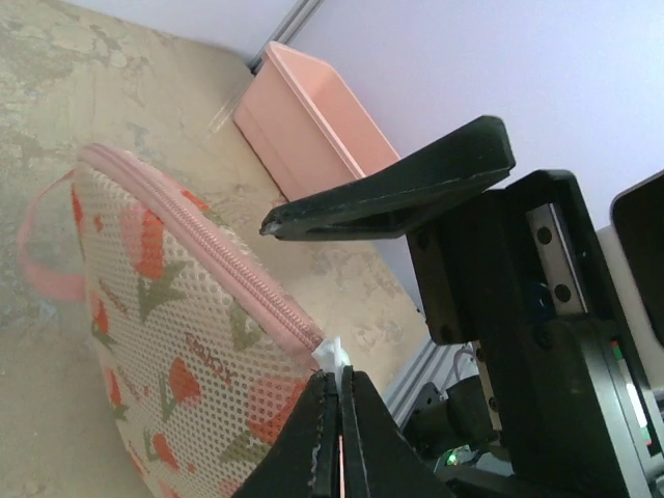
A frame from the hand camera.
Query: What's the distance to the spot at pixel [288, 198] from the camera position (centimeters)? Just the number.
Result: 67.3
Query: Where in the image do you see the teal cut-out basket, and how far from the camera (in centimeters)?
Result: No teal cut-out basket in view
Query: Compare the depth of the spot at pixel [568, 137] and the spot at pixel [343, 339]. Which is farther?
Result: spot at pixel [568, 137]
